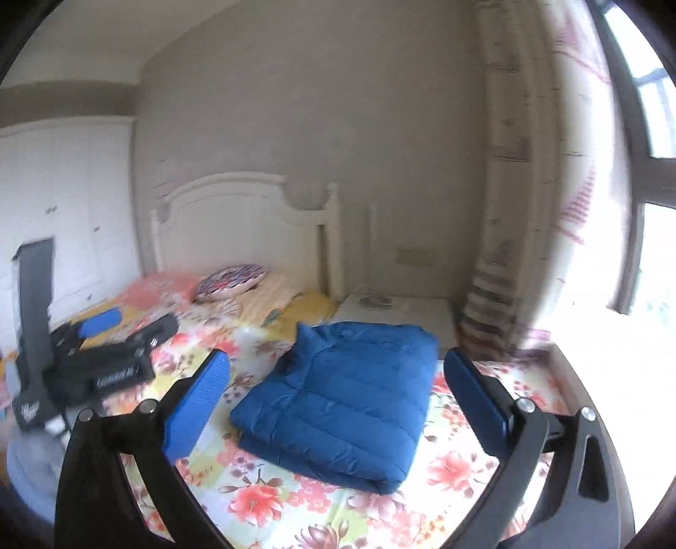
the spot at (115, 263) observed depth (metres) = 1.7
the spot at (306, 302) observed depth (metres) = 1.3
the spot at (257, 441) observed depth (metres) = 0.3
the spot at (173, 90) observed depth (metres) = 1.3
